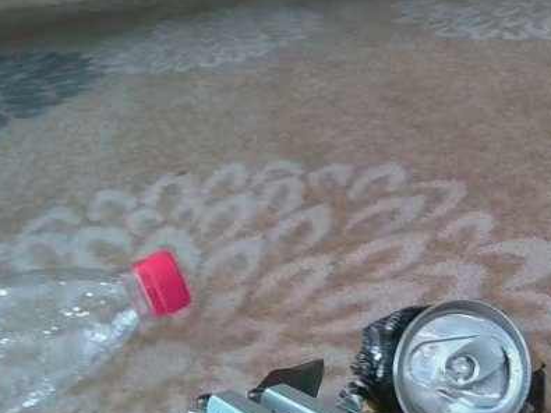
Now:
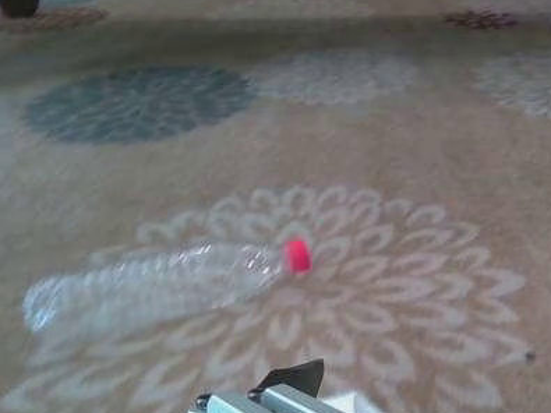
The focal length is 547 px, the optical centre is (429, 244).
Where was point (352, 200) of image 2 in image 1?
[256, 180]
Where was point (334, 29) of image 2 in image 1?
out of view
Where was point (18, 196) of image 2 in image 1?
out of view
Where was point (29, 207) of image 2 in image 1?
out of view
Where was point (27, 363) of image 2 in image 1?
out of view
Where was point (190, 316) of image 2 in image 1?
out of view
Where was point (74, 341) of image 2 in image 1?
out of view
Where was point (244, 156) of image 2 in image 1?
[82, 150]
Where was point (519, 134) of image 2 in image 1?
[475, 61]
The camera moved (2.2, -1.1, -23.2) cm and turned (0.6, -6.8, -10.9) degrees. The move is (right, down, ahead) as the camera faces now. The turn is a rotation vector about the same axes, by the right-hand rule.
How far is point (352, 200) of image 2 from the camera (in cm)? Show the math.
Match in image 1: (256, 180)
Lens distortion: small
Corrected for the turn = (256, 180) rotated by (-0.6, 6.8, 10.9) degrees = (339, 163)
Shift in y = 163 - 200 = -37 px
Pixels from centre = 163 - 244 = -81 px
Depth = (focal length · move down - pixels from centre · move ahead) / shift = (547 · (-1.1) - (-81) · (-23.2)) / (-37) = (-601.7 - 1879.2) / (-37) = -2480.9 / (-37) = 67.1 cm
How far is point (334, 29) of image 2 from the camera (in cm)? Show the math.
Match in image 1: out of view, so can't triangulate
Depth by eye ≈ 131.9 cm
